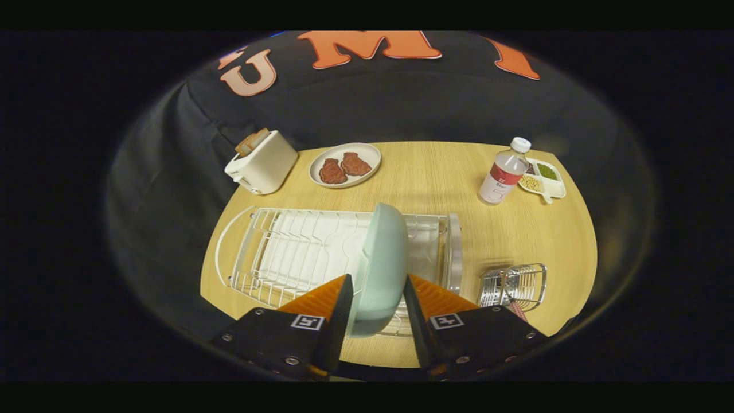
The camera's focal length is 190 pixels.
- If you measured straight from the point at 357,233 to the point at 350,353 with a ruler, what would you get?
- 287 millimeters
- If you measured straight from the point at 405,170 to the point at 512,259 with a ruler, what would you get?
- 328 millimeters
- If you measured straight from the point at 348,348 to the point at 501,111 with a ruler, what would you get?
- 729 millimeters
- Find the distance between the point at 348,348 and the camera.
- 270 millimeters
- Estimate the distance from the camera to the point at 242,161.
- 389 millimeters
